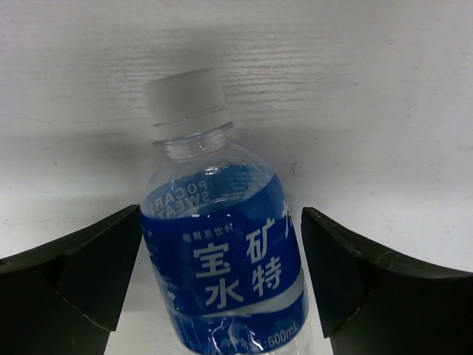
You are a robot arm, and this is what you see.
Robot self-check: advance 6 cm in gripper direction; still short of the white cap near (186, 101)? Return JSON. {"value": false}
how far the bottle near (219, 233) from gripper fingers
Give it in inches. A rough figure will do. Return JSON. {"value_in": 2}
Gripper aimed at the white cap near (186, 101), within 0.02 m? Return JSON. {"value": false}
